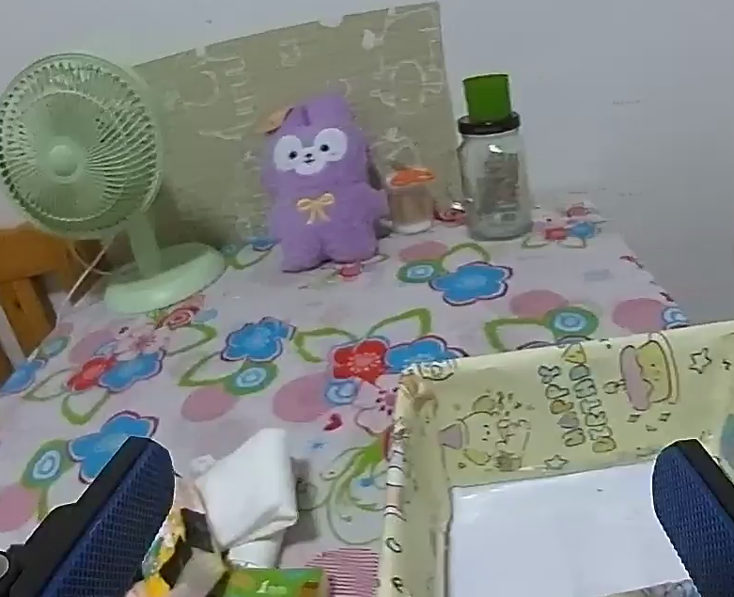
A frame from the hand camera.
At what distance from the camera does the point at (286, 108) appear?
0.736 metres
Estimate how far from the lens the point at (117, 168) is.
0.567 metres
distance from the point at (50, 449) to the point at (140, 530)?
0.440 metres
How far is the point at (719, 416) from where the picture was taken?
0.283 metres
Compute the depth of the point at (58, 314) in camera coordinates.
0.902 metres
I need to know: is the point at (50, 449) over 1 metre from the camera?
no
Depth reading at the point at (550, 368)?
0.283 metres
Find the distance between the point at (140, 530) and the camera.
0.093 metres
